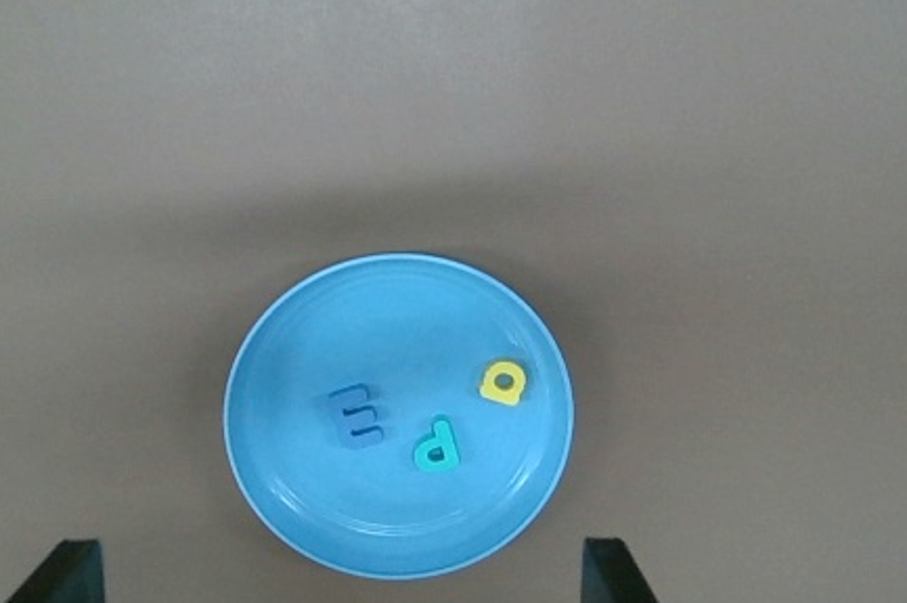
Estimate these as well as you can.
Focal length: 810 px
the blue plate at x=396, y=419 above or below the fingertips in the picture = above
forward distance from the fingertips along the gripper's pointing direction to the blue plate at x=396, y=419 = 0.313 meters
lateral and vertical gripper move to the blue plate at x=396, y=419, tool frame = 0.010 meters to the right and 0.066 meters down
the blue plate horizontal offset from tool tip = 0.010 meters to the right
